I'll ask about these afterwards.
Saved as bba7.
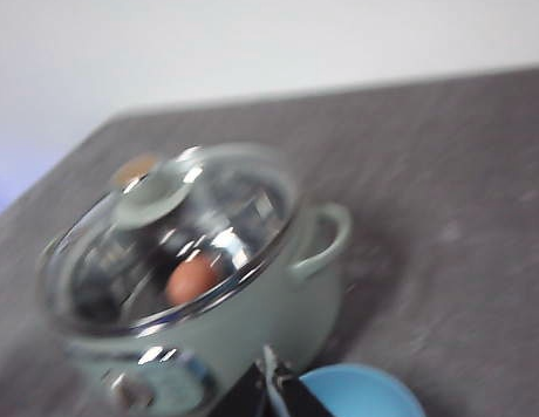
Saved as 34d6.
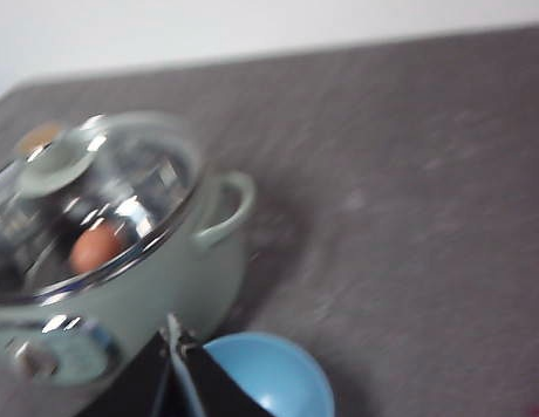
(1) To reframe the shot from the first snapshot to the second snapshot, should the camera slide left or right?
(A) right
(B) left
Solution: A
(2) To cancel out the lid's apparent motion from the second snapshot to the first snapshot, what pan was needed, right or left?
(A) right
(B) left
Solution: A
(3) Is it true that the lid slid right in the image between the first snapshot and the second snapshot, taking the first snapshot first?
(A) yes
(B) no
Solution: B
